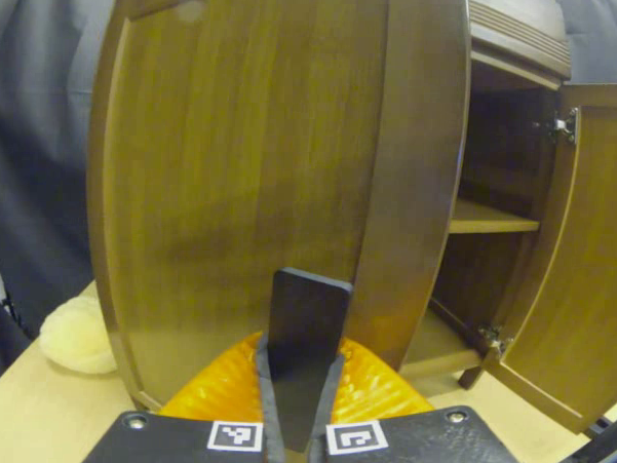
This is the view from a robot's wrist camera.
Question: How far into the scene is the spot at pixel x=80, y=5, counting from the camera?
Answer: approx. 54.3 cm

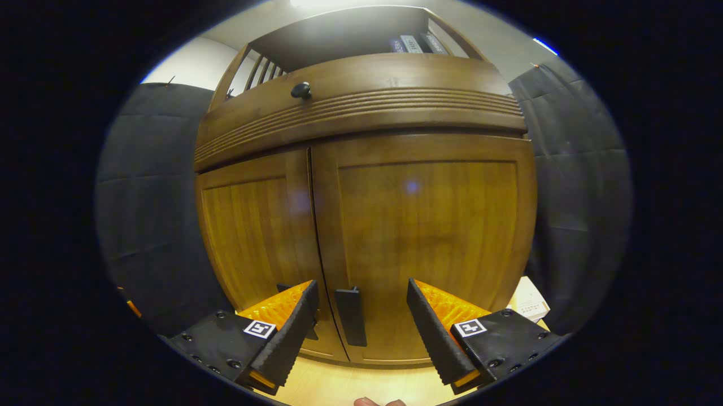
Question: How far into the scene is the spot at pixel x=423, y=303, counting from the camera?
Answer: approx. 10.0 cm

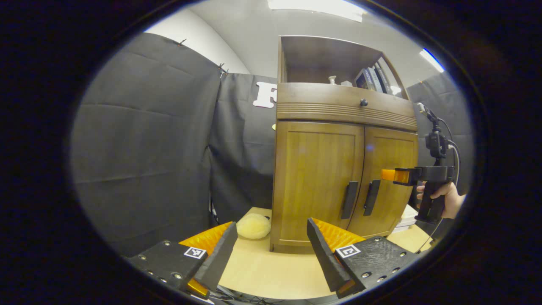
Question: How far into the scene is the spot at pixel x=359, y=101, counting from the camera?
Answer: approx. 35.9 cm

